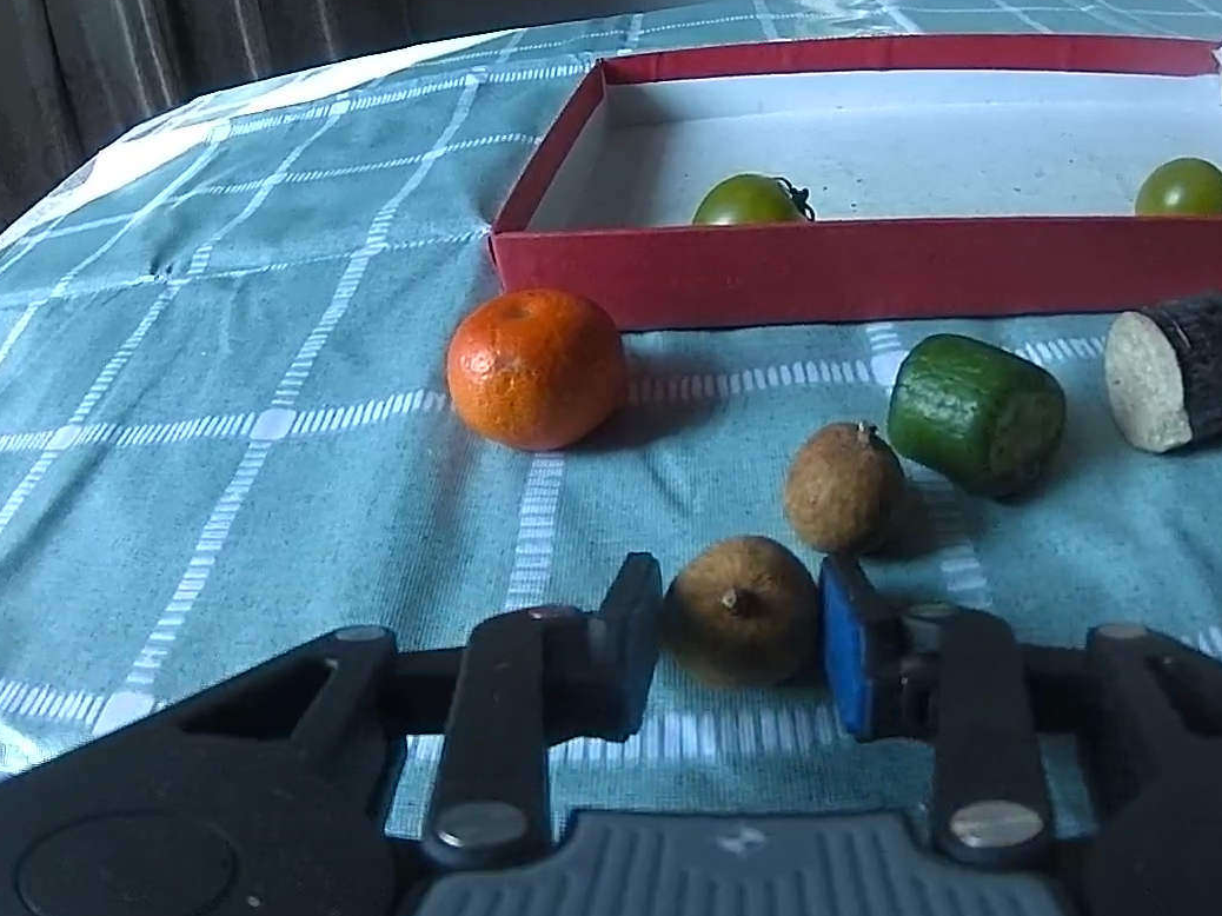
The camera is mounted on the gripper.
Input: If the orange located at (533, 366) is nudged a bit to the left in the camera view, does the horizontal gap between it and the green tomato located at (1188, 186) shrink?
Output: No
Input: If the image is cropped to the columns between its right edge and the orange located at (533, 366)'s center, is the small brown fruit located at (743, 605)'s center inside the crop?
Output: Yes
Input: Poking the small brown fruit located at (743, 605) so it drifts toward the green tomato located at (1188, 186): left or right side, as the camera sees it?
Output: Left
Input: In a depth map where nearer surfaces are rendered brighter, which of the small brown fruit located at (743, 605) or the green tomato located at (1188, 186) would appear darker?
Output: The green tomato
